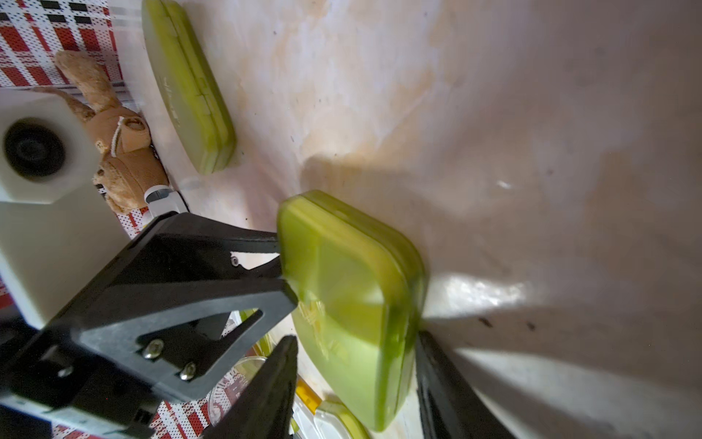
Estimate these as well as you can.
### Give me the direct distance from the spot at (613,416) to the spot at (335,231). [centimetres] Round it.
About 8 cm, straight-line.

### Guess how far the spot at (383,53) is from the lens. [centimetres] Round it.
Close to 7 cm.

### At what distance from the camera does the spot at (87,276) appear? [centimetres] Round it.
I'd estimate 12 cm.

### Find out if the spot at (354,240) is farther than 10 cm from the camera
No.

